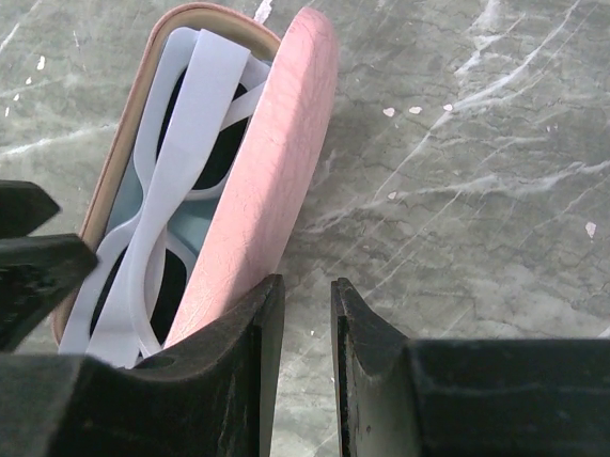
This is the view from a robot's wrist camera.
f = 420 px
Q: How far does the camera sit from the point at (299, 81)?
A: 0.113 m
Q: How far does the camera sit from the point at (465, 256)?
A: 0.171 m
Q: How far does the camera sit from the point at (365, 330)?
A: 0.092 m
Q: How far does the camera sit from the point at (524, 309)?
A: 0.166 m
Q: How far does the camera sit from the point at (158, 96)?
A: 0.161 m
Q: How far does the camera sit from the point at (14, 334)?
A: 0.117 m
